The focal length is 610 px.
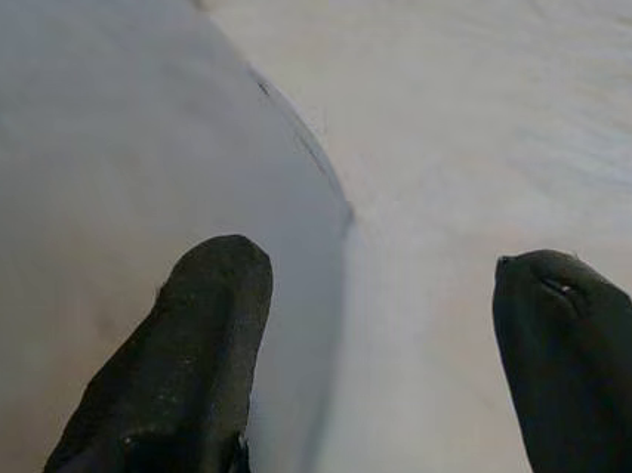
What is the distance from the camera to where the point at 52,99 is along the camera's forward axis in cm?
16.8

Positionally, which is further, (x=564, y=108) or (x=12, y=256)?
(x=564, y=108)

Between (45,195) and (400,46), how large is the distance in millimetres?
595

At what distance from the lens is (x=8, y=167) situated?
142 mm

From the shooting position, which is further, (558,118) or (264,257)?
(558,118)

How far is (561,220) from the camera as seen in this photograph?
1.380 ft

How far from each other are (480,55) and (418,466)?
0.49 m

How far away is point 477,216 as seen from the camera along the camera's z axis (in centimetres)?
42.8

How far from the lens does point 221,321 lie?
0.247 ft

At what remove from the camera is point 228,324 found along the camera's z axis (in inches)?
2.97

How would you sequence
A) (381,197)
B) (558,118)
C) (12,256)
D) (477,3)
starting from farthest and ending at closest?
(477,3) → (558,118) → (381,197) → (12,256)

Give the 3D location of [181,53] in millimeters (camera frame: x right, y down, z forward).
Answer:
(-53, -72, 239)

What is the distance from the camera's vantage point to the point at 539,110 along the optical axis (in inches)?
21.60

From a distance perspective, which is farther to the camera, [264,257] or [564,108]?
[564,108]

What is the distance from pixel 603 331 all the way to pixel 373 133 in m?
0.47

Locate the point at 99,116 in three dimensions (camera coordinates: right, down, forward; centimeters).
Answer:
(-6.2, -3.5, 17.6)

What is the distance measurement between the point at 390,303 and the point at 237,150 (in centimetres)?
17.3

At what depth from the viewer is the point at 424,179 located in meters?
0.47

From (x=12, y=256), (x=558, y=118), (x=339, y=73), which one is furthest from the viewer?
(x=339, y=73)

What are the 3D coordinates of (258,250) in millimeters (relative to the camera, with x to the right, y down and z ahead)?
(-10, 3, 103)

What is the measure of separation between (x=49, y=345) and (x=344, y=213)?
297 millimetres

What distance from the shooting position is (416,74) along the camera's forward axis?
0.62 metres
